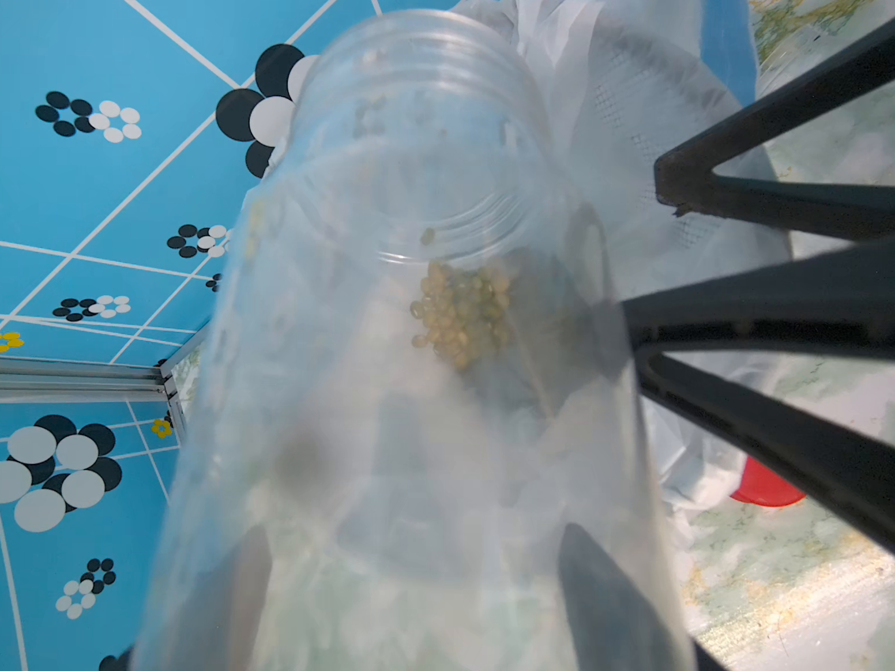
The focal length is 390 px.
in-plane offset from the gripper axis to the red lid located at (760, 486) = Right: 26.5 cm; down: 14.6 cm
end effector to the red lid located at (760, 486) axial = 14.6 cm
